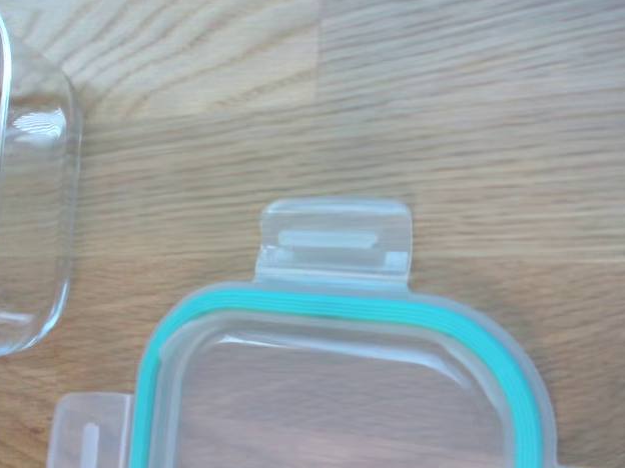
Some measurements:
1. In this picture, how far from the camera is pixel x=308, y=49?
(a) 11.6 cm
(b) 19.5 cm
(b) 19.5 cm
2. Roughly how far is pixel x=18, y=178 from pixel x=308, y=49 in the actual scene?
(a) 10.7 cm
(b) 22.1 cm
(a) 10.7 cm
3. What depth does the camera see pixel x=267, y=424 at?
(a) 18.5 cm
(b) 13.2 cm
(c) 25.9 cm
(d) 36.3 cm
(a) 18.5 cm
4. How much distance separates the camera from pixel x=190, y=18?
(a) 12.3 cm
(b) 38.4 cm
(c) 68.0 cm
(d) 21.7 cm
(d) 21.7 cm
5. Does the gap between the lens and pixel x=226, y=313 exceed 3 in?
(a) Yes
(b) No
(a) Yes
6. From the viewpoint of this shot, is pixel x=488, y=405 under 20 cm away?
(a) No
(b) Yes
(b) Yes
